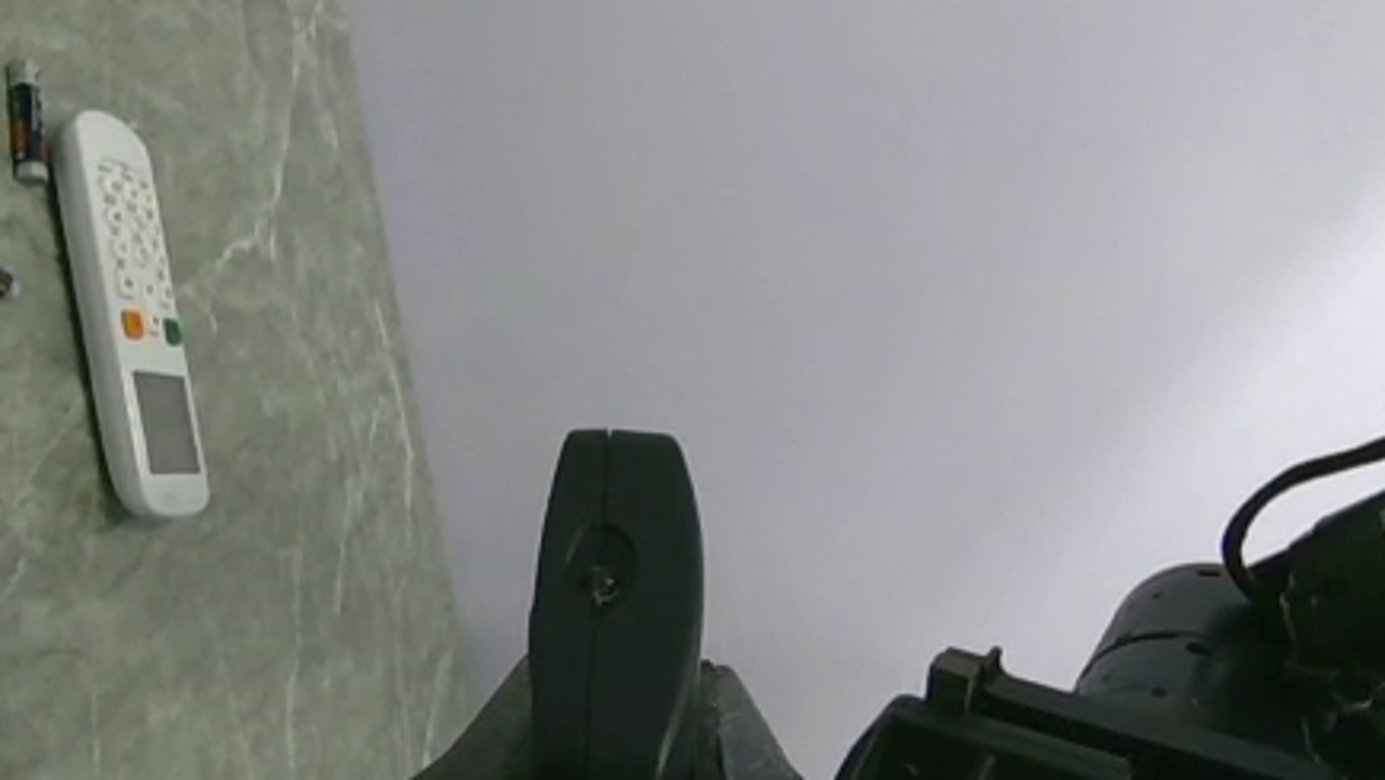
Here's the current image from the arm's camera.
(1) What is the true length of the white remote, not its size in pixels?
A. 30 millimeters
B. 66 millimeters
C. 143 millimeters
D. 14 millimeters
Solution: C.
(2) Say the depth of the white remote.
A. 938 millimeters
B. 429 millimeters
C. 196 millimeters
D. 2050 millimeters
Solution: B.
